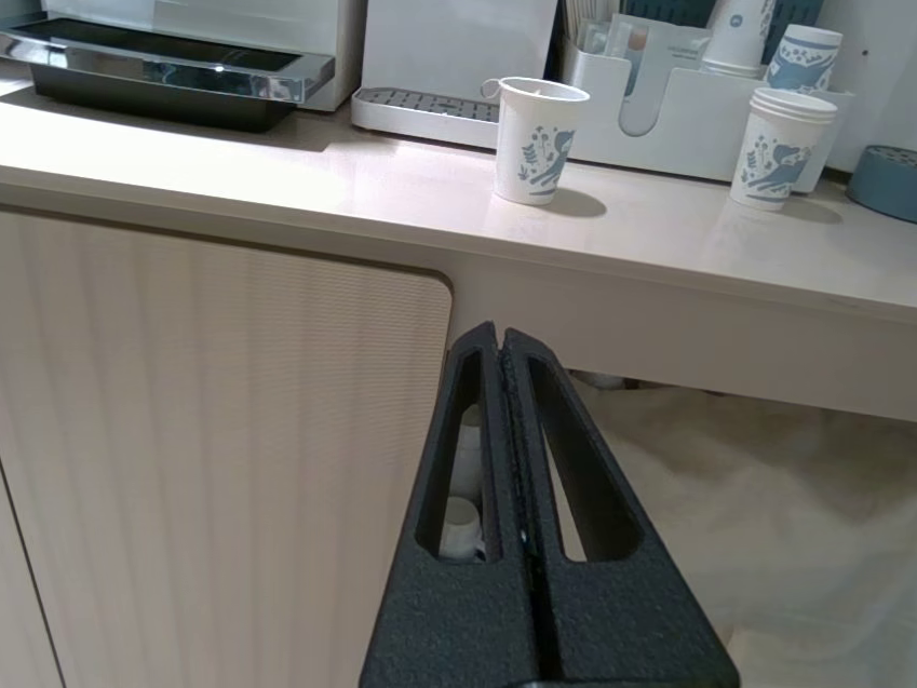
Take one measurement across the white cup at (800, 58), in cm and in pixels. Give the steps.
Real size ≈ 5.5 cm
Opposite edges: (776, 51), (832, 67)
Size in pixels = sqrt((832 - 776)^2 + (67 - 51)^2) = 58 px
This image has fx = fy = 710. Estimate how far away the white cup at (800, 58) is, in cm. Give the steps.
Depth = focal length * real size / size in pixels = 710 * 5.5 / 58 = 67.3 cm
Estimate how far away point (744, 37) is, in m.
0.72
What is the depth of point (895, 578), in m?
0.80
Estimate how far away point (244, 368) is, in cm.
59.0
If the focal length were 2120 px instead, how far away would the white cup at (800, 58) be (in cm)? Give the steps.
Depth = focal length * real size / size in pixels = 2120 * 5.5 / 58 = 201.0 cm
